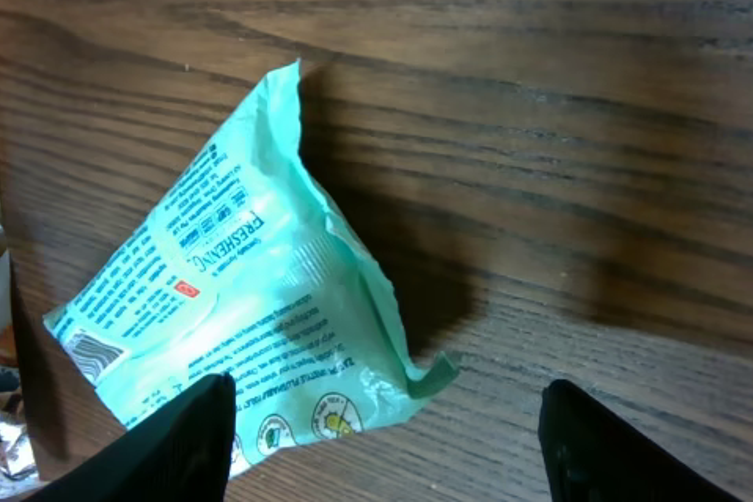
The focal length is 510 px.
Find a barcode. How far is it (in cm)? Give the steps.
Position in the image: (93, 354)
Endpoints: (75, 334), (106, 365)
Size in pixels = √((106 - 75)² + (365 - 334)²) = 44 px
Real size ≈ 1.2 cm
Distance = focal length × real size / size in pixels = 510 × 1.2 / 44 = 13.9 cm
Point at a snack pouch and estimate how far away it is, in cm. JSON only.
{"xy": [241, 290], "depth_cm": 11.5}
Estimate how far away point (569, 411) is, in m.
0.080
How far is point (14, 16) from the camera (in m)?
0.154
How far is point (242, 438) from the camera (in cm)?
12.4
